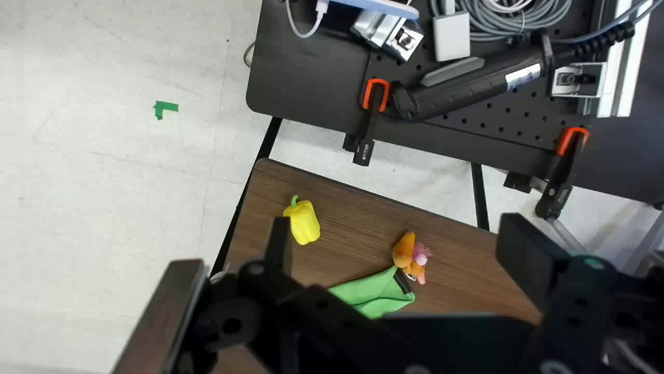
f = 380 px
the surface at (150, 159) depth value - 1373 mm
shallower of the surface at (390, 175) and the black bench located at (311, 78) - the black bench located at (311, 78)
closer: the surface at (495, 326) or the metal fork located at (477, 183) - no metal fork in view
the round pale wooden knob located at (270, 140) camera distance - round pale wooden knob not found
